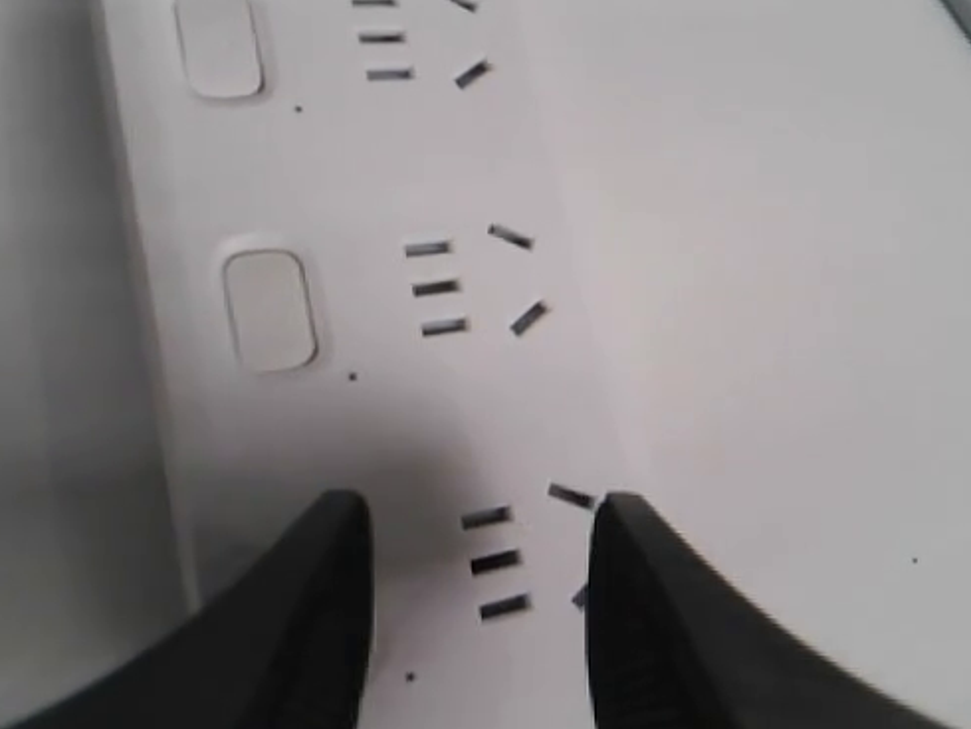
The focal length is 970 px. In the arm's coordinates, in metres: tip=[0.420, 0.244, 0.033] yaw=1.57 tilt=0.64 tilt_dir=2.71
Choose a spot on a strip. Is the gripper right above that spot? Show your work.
Strip: at (429, 248)
Where the gripper would land: (431, 605)
Offset right in the image ~ -0.001 m
Offset up in the image ~ 0.054 m
Image right, in the arm's axes = (cos(yaw), sin(yaw)) = (cos(1.57), sin(1.57)) = (0.001, 1.000)
Image up, in the arm's axes = (-sin(yaw), cos(yaw)) = (-1.000, 0.001)
Move = offset right * image right + offset up * image up = -0.001 * (0.001, 1.000) + 0.054 * (-1.000, 0.001) = (-0.054, -0.001) m
Goal = tip + move = (0.420, 0.244) + (-0.054, -0.001) = (0.366, 0.243) m
Length of the move = sqrt((-0.054)**2 + (-0.001)**2) = 0.054 m
Lined up (within 0.02 m)? 0.054 >= 0.02, so no
